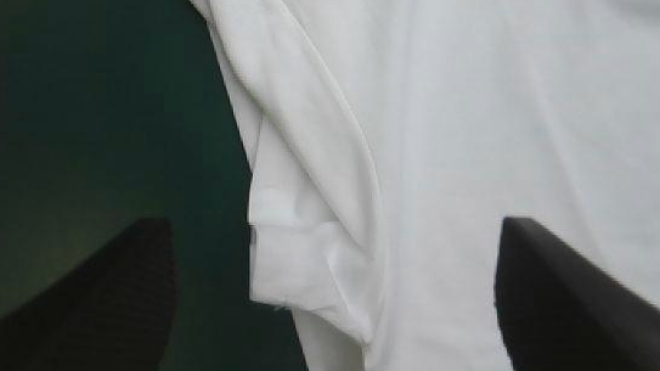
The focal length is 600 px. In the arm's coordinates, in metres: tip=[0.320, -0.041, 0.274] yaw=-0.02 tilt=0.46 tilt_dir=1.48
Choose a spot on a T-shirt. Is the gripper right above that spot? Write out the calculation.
T-shirt: pixel (496, 58)
Spot straight below the gripper: (326, 199)
Error right in the picture ≈ 0.094 m
Error up in the picture ≈ 0.072 m
Picture right, in the arm's axes = (cos(yaw), sin(yaw)) = (cos(-0.02), sin(-0.02)) = (1.000, -0.020)
Picture up, in the arm's axes = (-sin(yaw), cos(yaw)) = (0.020, 1.000)
Move = error right × picture right + error up × picture up = 0.094 × (1.000, -0.020) + 0.072 × (0.020, 1.000) = (0.095, 0.070) m
Target = tip + move = (0.320, -0.041) + (0.095, 0.070) = (0.415, 0.029) m
Distance to move = √(0.095² + 0.070²) = 0.118 m
Lined up (within 0.02 m)? 0.118 ≥ 0.02, so no
